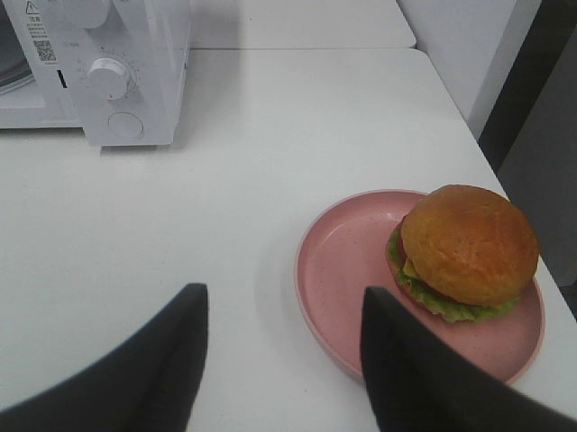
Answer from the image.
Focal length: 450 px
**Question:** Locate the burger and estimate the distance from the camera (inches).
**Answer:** (464, 247), 13.2 inches

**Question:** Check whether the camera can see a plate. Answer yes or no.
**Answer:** Yes.

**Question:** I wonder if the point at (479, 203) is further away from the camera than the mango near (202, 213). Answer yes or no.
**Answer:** Not in frame.

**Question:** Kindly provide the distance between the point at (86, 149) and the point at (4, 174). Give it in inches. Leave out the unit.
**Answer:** 3.3

